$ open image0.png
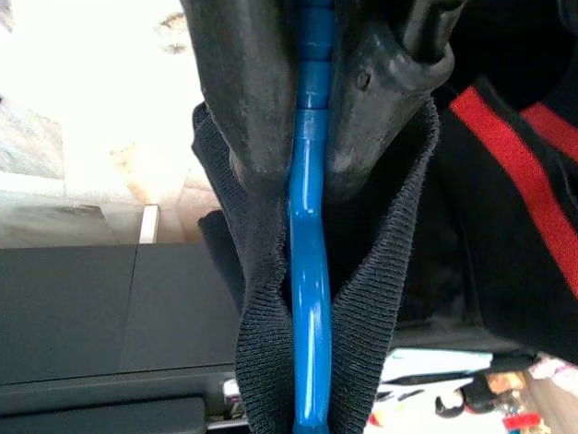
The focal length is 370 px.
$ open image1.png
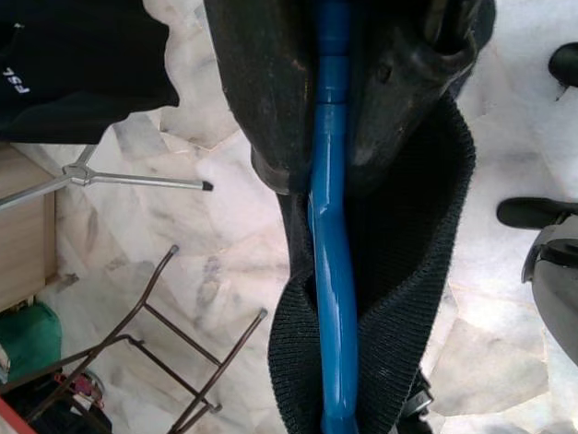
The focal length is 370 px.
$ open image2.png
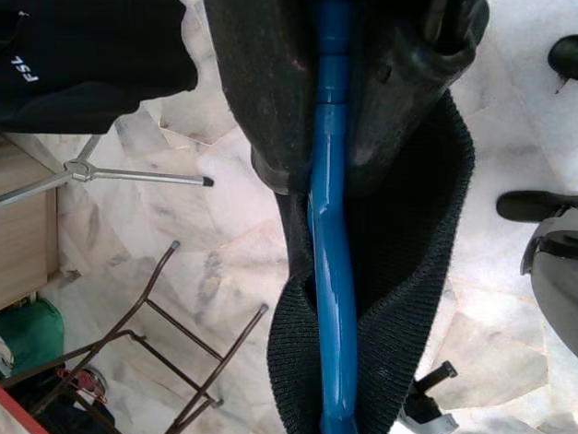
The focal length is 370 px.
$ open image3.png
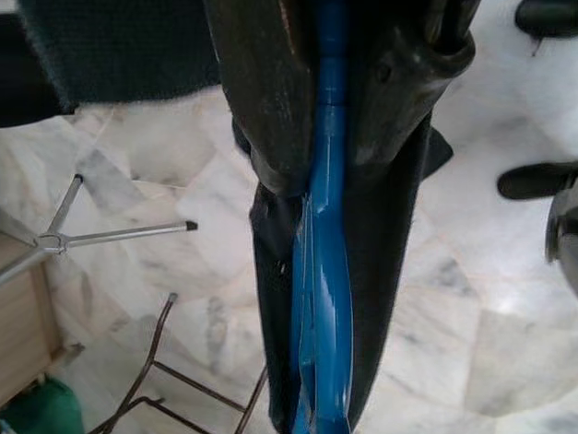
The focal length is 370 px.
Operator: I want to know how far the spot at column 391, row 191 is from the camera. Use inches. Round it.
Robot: About 4 inches.
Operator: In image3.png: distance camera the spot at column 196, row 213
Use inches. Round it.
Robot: About 42 inches.
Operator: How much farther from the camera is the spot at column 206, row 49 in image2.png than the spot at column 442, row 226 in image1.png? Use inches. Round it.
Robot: 36 inches.
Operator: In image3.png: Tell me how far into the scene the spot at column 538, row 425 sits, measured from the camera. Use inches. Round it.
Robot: About 36 inches.
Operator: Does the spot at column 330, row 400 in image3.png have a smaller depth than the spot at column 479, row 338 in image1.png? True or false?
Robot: True.
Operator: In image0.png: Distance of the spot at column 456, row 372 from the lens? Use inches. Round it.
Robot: About 33 inches.
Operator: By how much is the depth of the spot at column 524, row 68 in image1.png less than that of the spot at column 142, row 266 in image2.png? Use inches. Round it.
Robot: 29 inches.
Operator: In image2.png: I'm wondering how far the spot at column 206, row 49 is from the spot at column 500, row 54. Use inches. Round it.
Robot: About 28 inches.
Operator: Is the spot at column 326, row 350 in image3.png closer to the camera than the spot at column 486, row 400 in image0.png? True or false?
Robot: True.
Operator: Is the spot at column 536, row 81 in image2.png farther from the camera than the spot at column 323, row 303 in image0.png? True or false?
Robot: True.
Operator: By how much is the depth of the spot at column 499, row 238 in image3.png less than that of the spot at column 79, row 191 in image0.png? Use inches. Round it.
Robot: 10 inches.
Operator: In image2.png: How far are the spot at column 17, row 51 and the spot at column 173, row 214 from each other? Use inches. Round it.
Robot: About 28 inches.
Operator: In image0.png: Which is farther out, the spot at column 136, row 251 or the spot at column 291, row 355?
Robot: The spot at column 136, row 251.
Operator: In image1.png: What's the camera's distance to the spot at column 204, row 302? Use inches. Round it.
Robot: About 52 inches.
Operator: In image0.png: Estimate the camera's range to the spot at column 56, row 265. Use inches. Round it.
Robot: About 35 inches.
